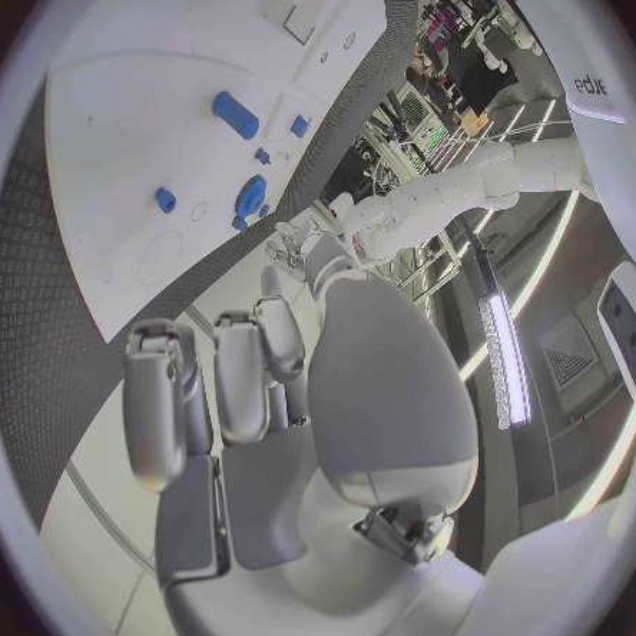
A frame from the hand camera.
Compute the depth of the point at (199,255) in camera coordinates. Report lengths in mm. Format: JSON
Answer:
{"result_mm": 263}
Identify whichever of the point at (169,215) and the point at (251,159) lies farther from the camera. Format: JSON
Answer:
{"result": "point at (251,159)"}
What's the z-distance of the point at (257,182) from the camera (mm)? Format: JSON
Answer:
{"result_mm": 256}
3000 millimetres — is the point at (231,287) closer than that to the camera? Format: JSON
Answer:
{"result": true}
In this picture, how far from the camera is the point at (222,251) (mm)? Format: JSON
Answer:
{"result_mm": 336}
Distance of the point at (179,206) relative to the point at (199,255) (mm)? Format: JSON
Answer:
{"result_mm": 113}
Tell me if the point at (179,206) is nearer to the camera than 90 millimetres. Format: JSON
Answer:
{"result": false}
